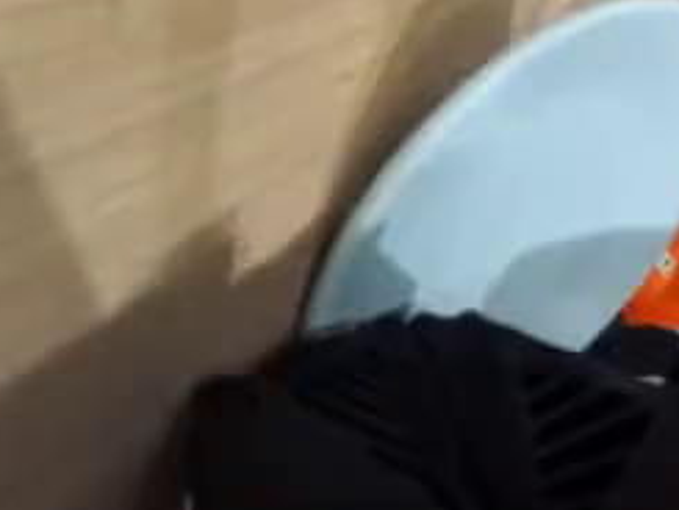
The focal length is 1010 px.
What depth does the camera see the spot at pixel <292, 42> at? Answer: about 14.0 centimetres
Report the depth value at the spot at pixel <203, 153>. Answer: about 12.7 centimetres
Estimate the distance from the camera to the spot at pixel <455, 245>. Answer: about 20.7 centimetres
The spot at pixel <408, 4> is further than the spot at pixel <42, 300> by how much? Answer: about 7.1 centimetres
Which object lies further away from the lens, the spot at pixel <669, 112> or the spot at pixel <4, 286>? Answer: the spot at pixel <669, 112>
